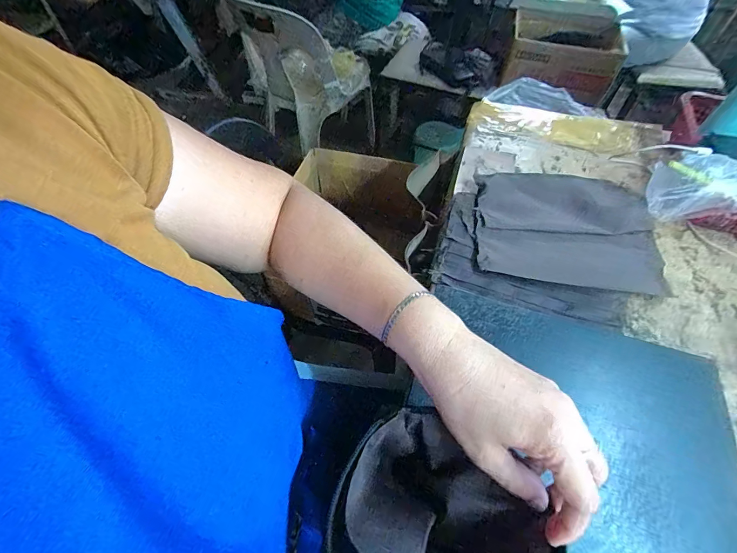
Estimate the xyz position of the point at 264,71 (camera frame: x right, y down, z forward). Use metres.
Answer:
(-0.447, -0.885, 1.569)

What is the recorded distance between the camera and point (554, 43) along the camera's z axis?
1211mm

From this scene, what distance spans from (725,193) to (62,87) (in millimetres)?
660

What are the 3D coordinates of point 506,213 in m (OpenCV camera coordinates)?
(0.194, -0.089, 0.509)

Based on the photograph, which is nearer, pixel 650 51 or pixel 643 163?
pixel 643 163

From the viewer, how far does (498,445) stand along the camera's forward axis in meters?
0.217

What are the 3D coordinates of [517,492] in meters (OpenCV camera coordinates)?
(0.095, 0.138, 0.232)

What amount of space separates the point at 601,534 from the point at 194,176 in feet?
1.373

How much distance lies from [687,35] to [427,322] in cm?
205.8

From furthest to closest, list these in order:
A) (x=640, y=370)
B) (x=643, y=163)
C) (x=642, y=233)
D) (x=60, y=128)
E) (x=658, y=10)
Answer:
1. (x=658, y=10)
2. (x=643, y=163)
3. (x=642, y=233)
4. (x=640, y=370)
5. (x=60, y=128)

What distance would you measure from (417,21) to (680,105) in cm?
133.6

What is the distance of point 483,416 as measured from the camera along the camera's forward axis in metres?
0.216

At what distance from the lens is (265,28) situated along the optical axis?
1329mm

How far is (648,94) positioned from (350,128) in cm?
143.0

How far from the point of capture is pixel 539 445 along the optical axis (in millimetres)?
204

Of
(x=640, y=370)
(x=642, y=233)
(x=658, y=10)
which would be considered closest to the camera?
(x=640, y=370)

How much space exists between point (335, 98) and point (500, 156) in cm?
113.9

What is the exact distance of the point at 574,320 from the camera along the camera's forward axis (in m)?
0.426

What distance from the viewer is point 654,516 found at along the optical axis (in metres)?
0.305

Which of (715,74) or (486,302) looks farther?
(715,74)

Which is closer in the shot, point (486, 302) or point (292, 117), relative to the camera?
point (486, 302)

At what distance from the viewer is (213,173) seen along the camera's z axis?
0.858ft

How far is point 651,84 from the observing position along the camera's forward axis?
1.633m
